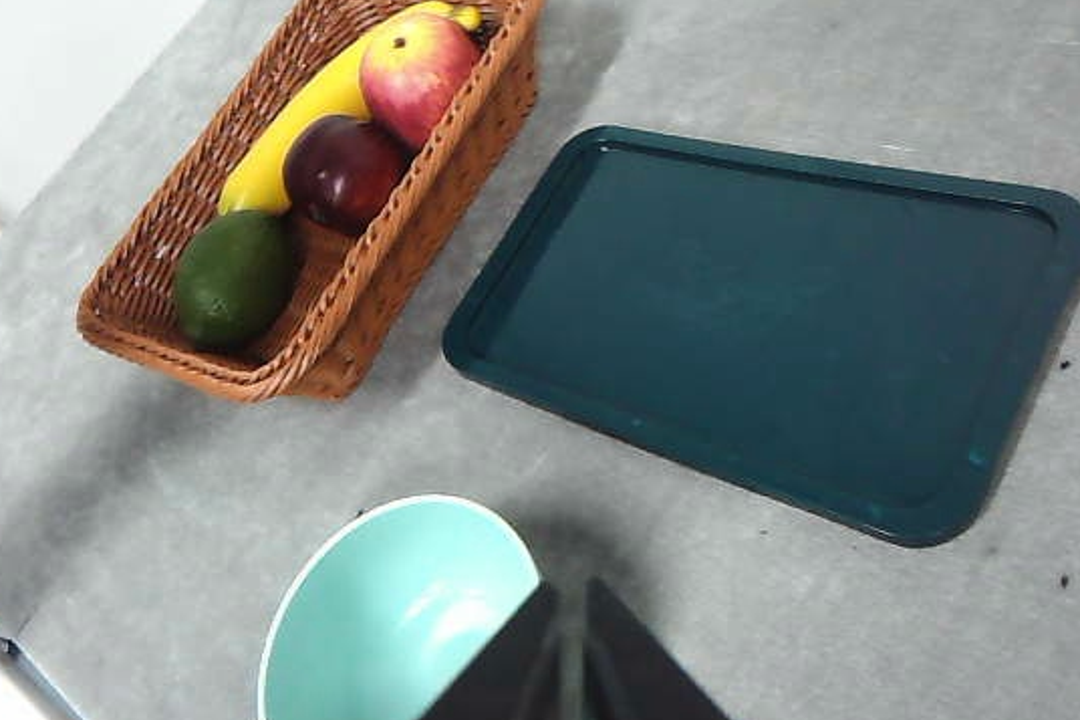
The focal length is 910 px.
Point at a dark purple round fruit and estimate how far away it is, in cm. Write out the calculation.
Pixel: (341, 172)
Endpoints: (312, 219), (370, 122)
Size in the image = √((370 − 312)² + (219 − 122)²) = 113 px
Actual size ≈ 6.2 cm
Depth = focal length × actual size / size in the image = 910 × 6.2 / 113 = 49.9 cm
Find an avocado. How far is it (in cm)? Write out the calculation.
Pixel: (234, 275)
Endpoints: (235, 212), (235, 347)
Size in the image = 347 − 212 = 135 px
Actual size ≈ 7.7 cm
Depth = focal length × actual size / size in the image = 910 × 7.7 / 135 = 51.9 cm
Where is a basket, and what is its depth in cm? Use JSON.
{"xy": [355, 285], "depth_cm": 44.0}
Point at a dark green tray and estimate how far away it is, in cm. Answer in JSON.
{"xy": [821, 333], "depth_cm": 38.8}
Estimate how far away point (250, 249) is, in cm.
49.9
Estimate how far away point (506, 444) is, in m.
0.430
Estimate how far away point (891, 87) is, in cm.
44.3
